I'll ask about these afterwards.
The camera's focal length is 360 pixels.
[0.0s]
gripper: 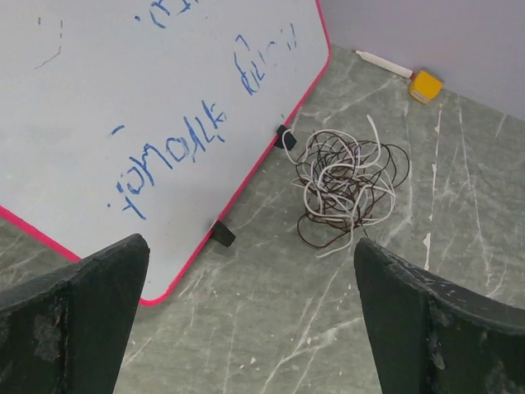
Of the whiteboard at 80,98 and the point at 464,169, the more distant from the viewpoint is the point at 464,169.
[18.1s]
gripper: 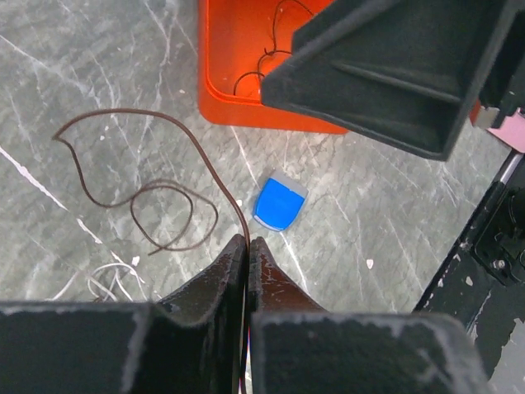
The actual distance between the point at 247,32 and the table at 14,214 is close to 30.1 cm.
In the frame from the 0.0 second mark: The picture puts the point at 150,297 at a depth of 35.0 cm.
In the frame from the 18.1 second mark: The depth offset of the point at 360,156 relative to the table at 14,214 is 11.2 cm.
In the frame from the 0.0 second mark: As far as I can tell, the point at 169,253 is 35.8 cm from the camera.
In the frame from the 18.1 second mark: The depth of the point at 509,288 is 43.4 cm.
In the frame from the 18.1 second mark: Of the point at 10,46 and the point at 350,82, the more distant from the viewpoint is the point at 10,46.
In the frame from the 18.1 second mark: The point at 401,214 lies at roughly 41.7 cm from the camera.
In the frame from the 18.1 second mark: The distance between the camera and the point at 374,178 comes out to 41.8 cm.
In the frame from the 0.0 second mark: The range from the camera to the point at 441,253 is 47.9 cm.
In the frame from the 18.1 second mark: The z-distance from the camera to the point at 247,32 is 40.8 cm.
